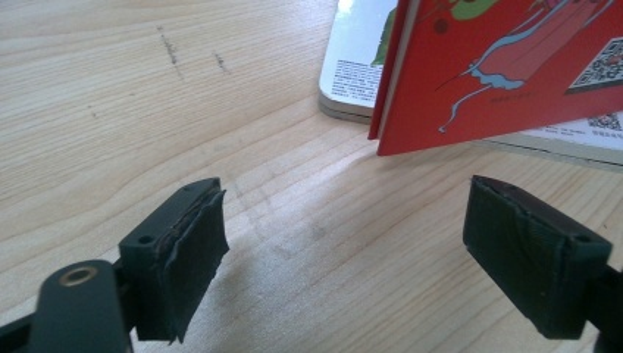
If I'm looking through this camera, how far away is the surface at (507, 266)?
7.9 cm
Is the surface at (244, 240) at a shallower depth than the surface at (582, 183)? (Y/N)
Y
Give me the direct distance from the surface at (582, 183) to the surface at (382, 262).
10.5 cm
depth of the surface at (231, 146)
14.1 cm
